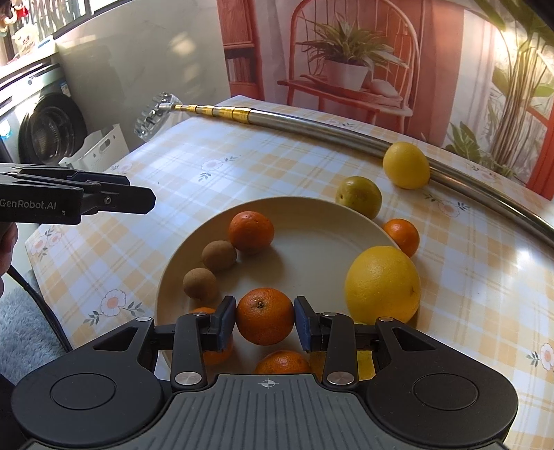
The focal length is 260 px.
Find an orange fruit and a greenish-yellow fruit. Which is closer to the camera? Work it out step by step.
Orange fruit: at (264, 317), depth ≈ 12.4 cm
Greenish-yellow fruit: at (356, 192), depth ≈ 22.5 cm
Depths: 12.4 < 22.5
Closer: orange fruit
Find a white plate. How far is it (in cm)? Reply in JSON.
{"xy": [320, 236], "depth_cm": 23.4}
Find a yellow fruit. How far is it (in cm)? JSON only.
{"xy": [404, 163], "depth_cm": 25.6}
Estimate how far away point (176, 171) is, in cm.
35.1
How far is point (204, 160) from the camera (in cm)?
36.1
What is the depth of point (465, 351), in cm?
15.0
